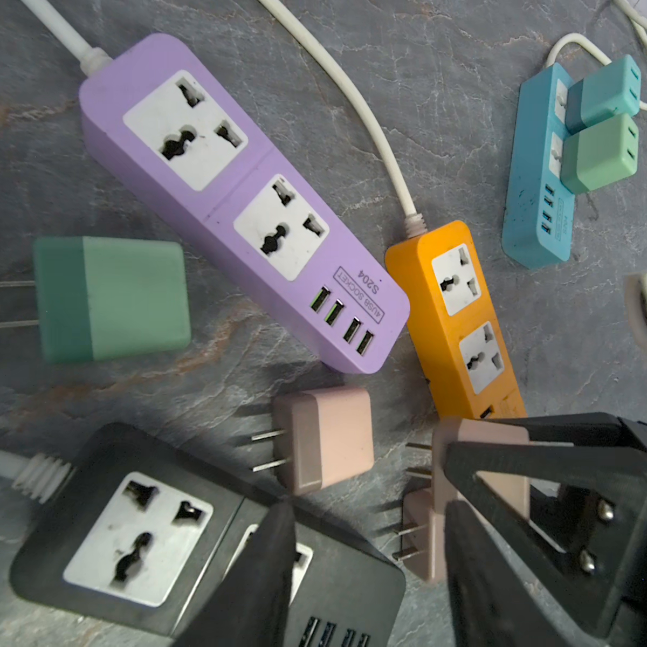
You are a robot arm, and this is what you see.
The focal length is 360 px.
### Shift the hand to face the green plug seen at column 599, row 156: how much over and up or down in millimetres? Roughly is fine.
182 mm to the right, then 67 mm up

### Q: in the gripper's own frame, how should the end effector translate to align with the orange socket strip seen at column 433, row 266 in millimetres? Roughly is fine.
45 mm to the right, then 17 mm up

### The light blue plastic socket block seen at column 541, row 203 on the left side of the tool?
No

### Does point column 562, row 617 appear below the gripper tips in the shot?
Yes

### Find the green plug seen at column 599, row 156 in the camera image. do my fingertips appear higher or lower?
Lower

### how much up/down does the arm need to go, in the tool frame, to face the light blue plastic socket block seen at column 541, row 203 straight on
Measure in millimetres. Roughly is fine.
36 mm up

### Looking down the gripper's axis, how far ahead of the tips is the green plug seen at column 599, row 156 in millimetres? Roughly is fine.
About 232 mm

